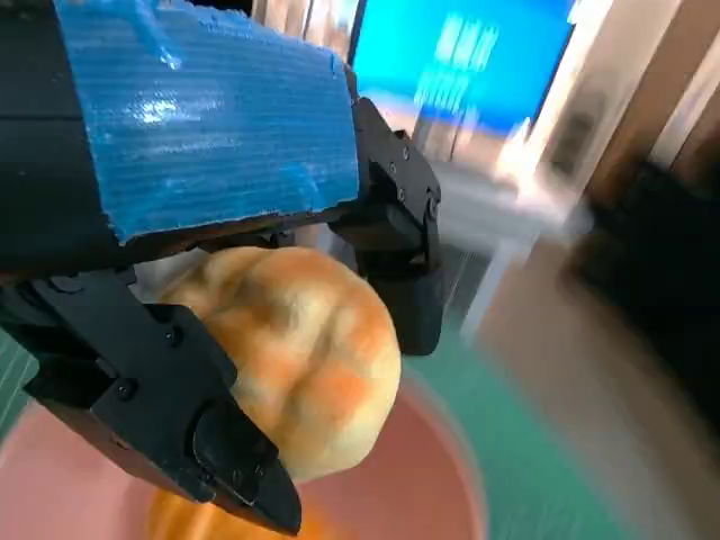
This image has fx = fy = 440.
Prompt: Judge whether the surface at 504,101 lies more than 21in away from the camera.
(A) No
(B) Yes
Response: (B)

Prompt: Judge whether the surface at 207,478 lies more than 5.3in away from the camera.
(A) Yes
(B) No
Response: (B)

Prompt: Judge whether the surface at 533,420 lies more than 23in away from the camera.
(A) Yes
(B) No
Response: (B)

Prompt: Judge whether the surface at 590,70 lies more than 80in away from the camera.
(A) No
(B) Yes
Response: (B)

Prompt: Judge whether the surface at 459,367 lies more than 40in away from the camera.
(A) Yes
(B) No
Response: (B)

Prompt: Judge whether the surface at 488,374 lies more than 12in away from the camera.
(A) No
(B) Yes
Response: (B)

